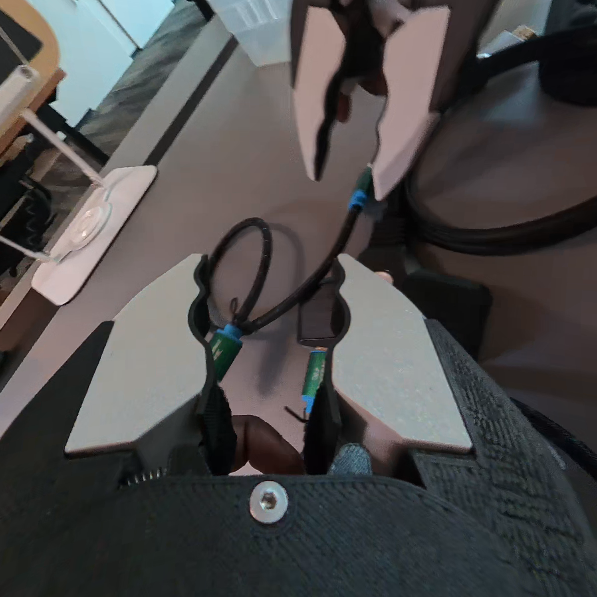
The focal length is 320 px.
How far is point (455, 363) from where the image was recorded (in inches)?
3.25

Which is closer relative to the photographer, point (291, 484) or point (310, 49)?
point (291, 484)

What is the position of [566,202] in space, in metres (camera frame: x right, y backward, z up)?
(0.135, -0.175, 0.050)

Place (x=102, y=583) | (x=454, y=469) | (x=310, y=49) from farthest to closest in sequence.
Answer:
(x=310, y=49)
(x=454, y=469)
(x=102, y=583)

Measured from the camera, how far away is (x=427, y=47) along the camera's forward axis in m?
0.15

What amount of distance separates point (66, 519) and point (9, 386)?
43.1cm

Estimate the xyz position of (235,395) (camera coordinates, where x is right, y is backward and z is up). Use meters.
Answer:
(-0.044, -0.213, -0.063)

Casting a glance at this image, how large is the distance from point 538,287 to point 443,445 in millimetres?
136

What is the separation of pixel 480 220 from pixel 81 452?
20.9cm

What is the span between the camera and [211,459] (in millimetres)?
141

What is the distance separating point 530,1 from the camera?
247mm

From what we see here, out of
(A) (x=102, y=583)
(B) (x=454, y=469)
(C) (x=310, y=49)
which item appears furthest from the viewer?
(C) (x=310, y=49)

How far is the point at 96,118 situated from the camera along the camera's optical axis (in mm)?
3527

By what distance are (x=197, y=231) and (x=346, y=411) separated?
28.7 cm

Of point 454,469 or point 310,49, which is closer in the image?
point 454,469

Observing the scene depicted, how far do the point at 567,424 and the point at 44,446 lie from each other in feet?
0.57

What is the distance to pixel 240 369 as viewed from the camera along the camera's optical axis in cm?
22.0

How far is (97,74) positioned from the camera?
145.00 inches

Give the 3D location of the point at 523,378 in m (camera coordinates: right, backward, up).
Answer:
(0.096, -0.152, -0.034)

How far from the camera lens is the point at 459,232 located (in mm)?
174

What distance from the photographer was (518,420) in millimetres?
71

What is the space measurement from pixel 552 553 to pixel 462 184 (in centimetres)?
19.9

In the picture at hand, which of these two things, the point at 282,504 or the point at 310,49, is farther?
the point at 310,49
